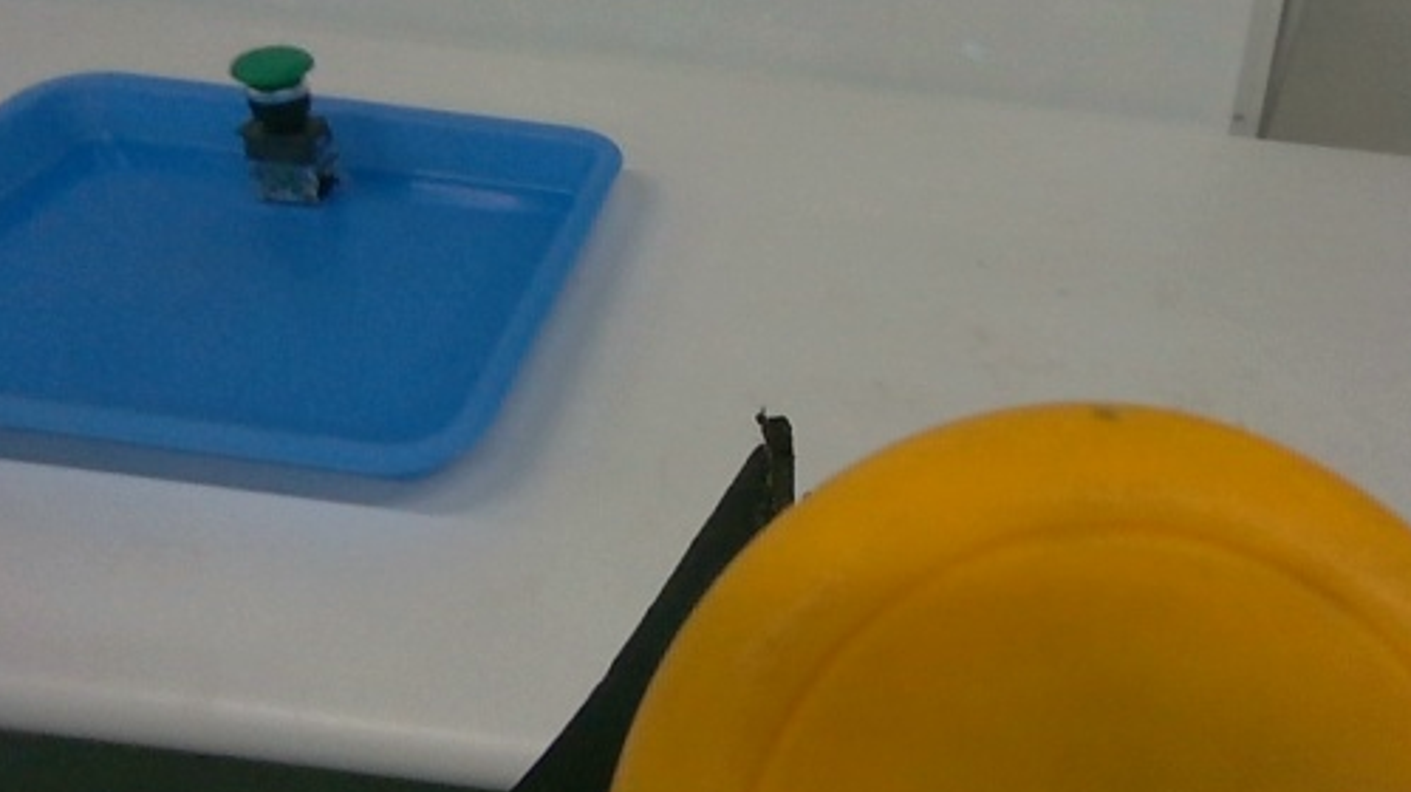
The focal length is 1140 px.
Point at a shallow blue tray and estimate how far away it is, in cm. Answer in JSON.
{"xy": [86, 193], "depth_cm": 58.2}
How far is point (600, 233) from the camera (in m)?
0.593
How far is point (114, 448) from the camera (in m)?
0.433
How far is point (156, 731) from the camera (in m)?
0.364
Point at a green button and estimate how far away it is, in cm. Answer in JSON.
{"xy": [275, 66], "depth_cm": 55.3}
